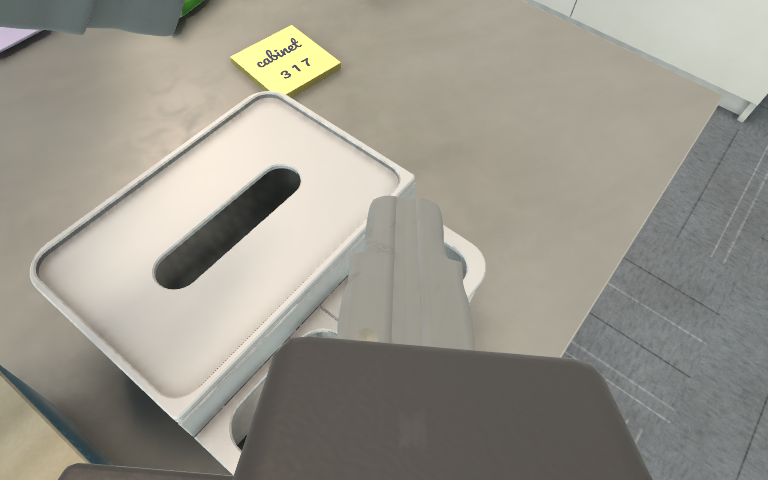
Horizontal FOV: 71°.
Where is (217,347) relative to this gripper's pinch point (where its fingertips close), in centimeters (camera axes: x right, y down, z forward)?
(-8.6, 5.7, 8.8)

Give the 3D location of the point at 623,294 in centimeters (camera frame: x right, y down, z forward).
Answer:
(56.6, 12.9, 126.2)

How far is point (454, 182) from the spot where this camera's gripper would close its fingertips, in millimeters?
296

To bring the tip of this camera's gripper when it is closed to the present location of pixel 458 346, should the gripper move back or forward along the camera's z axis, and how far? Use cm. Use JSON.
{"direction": "back", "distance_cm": 6.7}

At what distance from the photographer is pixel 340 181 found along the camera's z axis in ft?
1.030

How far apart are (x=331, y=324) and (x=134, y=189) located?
13.5cm

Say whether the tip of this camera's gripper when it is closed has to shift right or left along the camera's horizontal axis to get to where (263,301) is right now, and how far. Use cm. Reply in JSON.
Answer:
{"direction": "left", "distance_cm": 6.7}

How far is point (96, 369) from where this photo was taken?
0.356m

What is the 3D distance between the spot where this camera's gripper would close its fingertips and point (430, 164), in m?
0.306

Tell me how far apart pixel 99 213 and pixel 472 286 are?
21.1 cm

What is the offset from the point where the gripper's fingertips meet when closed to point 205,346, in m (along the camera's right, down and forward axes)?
(-0.092, 0.057, 0.088)

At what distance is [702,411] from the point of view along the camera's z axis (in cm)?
112.1

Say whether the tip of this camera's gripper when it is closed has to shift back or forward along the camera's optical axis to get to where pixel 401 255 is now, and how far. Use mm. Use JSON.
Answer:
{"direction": "back", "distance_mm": 37}

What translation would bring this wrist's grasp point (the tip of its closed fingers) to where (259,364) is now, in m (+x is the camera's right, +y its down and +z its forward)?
(-0.070, 0.070, 0.106)

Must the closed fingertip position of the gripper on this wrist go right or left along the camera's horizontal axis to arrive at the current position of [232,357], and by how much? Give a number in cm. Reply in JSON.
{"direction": "left", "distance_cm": 7.7}

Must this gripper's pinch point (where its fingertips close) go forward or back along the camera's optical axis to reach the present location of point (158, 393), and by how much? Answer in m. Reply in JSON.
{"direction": "forward", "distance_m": 0.071}

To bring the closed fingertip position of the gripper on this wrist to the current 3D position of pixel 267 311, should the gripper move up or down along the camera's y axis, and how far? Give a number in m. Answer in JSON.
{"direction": "down", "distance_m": 0.042}

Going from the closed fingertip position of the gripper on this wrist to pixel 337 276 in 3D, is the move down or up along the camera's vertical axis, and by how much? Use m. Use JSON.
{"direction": "down", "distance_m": 0.026}

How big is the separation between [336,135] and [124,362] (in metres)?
0.174

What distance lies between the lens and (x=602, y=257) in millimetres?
423
